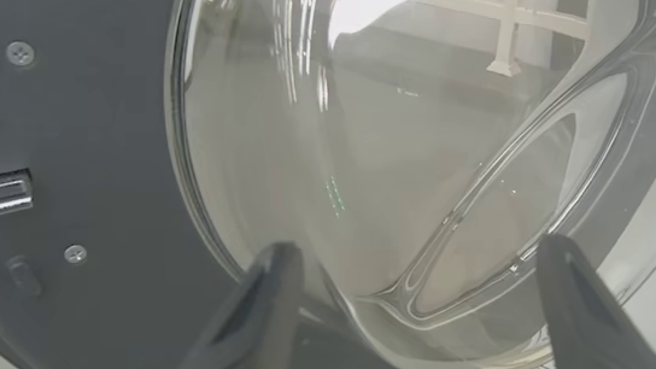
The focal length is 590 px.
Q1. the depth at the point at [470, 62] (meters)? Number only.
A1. 0.219

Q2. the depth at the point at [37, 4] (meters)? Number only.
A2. 0.183

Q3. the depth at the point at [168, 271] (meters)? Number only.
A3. 0.247

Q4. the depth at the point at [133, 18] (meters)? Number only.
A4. 0.196

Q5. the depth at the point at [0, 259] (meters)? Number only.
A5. 0.214

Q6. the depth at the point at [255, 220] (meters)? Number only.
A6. 0.230

